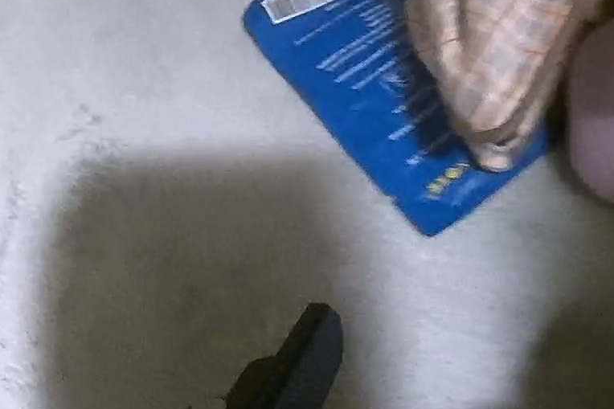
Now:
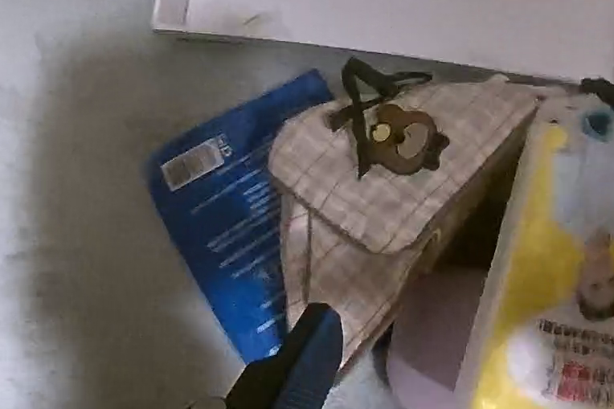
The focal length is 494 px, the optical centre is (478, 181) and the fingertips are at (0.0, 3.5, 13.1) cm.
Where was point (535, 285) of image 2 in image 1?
out of view
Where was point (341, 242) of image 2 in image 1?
out of view
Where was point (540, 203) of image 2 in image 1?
out of view
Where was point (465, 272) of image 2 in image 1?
out of view
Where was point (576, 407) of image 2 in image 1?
out of view
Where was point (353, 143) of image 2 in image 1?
out of view
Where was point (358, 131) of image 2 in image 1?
out of view
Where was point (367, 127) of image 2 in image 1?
out of view
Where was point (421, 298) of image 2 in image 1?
[596, 52]
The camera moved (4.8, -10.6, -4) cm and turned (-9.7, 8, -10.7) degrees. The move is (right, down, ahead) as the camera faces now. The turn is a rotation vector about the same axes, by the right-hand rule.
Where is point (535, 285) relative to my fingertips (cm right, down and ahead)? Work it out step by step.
Match in image 1: out of view, so can't triangulate
Depth ≈ 14.8 cm
Right of the camera = (x − centre x) × depth ÷ focal length = (535 − 478) × 14.8 ÷ 494 = 1.7 cm
Down from the camera = (y − centre y) × depth ÷ focal length = (285 − 181) × 14.8 ÷ 494 = 3.1 cm
Offset = (right, down, depth) − fingertips = (1.7, 3.1, 14.8) − (0.0, 3.5, 13.1) = (1.7, -0.4, 1.7) cm
Would the fingertips close on that exact spot? no
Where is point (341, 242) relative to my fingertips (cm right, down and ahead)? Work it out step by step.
Match in image 1: out of view, so can't triangulate
Depth ≈ 16.1 cm
Right of the camera = (x − centre x) × depth ÷ focal length = (341 − 478) × 16.1 ÷ 494 = -4.5 cm
Down from the camera = (y − centre y) × depth ÷ focal length = (242 − 181) × 16.1 ÷ 494 = 2.0 cm
Offset = (right, down, depth) − fingertips = (-4.5, 2.0, 16.1) − (0.0, 3.5, 13.1) = (-4.5, -1.5, 3.0) cm
Would the fingertips close on that exact spot? no
